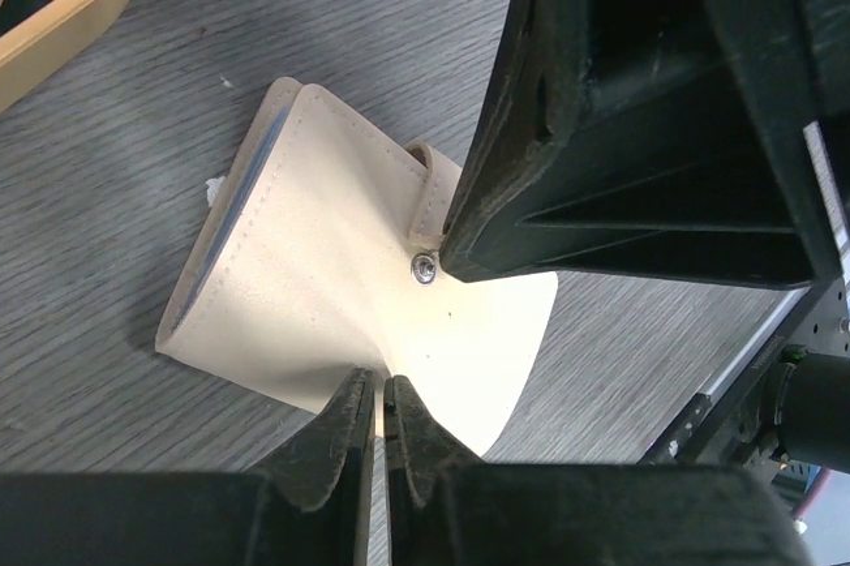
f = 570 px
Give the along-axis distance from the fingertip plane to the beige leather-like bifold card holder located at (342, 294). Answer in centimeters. 1.1 cm.
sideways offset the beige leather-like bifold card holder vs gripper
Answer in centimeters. Left: 0.8 cm.
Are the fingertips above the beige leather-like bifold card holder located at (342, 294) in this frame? No.
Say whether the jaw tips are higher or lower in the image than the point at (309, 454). Higher.
